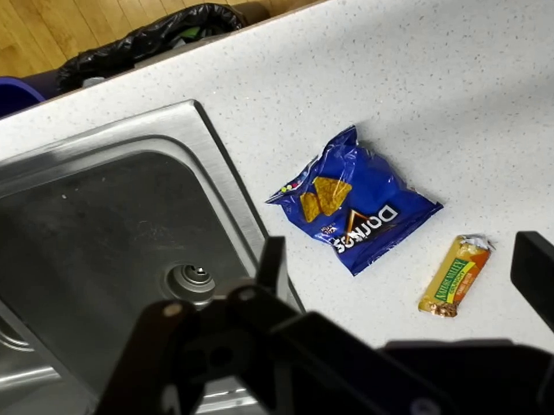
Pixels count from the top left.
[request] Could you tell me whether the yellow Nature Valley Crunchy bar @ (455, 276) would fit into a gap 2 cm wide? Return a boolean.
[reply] false
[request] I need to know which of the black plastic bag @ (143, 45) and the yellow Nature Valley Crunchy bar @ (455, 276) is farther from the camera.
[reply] the black plastic bag
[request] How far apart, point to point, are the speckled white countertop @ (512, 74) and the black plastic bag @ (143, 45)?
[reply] approximately 68.9 cm
